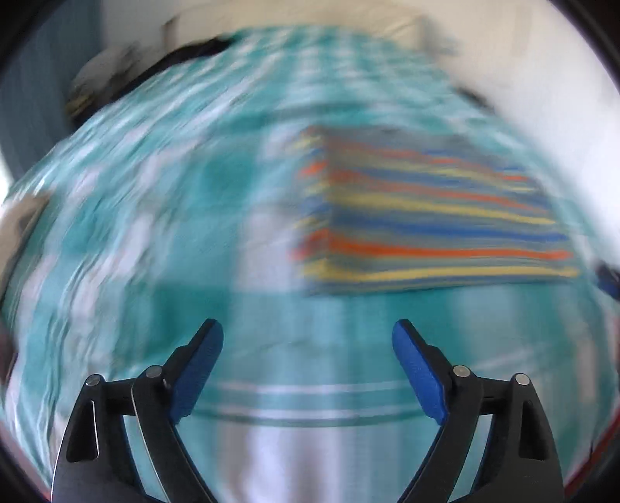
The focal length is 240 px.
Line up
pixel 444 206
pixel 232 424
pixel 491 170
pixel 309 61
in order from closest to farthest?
pixel 232 424 → pixel 444 206 → pixel 491 170 → pixel 309 61

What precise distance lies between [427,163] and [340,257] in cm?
19.9

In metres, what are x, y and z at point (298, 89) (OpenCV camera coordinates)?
(-0.018, -0.405, 0.478)

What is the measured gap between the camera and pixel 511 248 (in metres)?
0.189

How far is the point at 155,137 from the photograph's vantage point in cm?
31.5

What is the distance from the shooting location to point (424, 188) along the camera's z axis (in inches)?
9.24

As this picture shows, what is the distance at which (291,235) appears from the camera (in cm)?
19.1

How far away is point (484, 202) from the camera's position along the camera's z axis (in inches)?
8.98

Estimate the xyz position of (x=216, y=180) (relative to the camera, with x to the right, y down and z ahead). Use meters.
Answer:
(-0.094, -0.080, 0.231)

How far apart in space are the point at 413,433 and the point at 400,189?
0.220 m

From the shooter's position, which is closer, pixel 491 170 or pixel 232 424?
pixel 232 424

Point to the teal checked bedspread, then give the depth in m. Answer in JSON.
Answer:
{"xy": [155, 232], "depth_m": 0.190}

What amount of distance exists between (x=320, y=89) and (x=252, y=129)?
0.314 meters

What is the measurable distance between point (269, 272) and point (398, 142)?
0.259m

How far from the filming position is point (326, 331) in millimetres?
148

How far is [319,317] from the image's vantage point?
15.4cm

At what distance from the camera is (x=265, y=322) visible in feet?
0.500

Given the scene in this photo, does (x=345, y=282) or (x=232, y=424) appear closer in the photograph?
(x=232, y=424)
